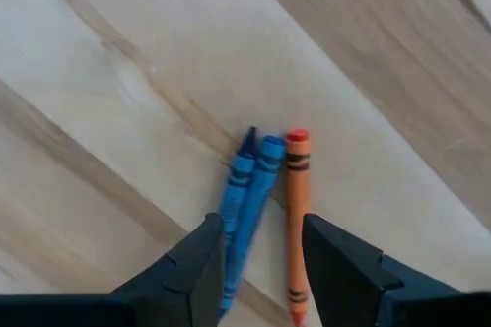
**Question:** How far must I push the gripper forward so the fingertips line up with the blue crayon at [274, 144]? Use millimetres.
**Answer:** ~17 millimetres

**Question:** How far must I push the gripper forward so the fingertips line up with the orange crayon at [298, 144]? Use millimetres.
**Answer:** ~18 millimetres

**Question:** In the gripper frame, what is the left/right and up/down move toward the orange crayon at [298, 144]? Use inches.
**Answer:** 0.4 inches right and 1.0 inches up

